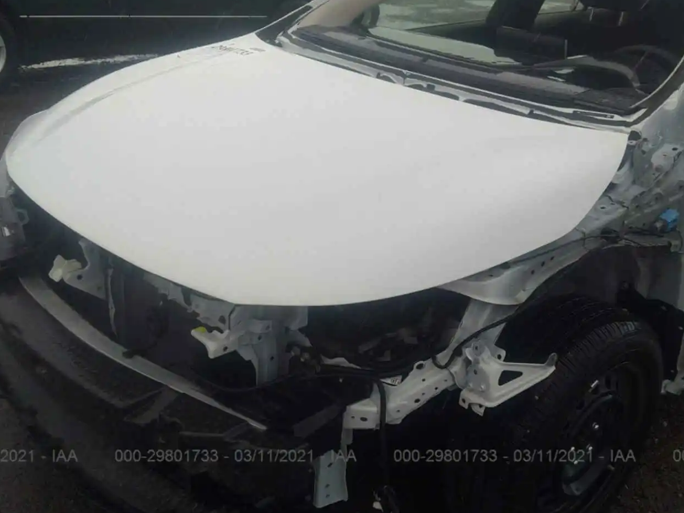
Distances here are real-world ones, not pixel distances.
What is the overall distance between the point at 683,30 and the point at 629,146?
90cm

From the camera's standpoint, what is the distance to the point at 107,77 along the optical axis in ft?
9.88

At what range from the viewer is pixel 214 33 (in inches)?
278

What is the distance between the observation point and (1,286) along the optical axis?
2.27m

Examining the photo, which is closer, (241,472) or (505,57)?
(241,472)

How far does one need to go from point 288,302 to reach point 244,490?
434mm

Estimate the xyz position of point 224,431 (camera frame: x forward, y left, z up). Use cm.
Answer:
(172, 26, -38)

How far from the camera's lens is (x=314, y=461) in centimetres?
175

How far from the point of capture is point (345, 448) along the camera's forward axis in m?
1.80

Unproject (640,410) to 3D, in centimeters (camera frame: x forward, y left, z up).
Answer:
(236, -93, -48)

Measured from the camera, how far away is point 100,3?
6.38 metres

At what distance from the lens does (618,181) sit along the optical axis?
2.04m

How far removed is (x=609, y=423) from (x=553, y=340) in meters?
0.45

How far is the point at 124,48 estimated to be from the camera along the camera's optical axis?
265 inches

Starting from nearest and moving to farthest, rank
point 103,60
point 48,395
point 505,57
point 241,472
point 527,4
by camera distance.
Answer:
1. point 241,472
2. point 48,395
3. point 505,57
4. point 527,4
5. point 103,60

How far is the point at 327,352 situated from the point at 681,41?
175 centimetres

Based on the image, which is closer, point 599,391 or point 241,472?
point 241,472

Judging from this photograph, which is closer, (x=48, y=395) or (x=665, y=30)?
(x=48, y=395)

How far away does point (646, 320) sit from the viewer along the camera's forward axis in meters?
2.43

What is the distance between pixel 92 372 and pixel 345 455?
0.67 meters

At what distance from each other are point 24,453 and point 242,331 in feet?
4.24

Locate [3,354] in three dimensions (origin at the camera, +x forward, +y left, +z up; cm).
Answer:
(235, 100, -29)

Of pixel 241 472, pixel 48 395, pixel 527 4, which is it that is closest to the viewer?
pixel 241 472
